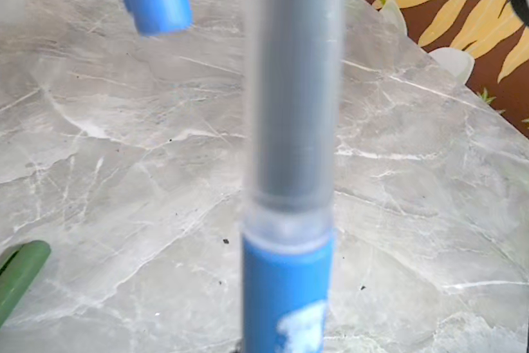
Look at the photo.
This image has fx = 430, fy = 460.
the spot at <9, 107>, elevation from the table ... 0 mm
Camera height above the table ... 229 mm
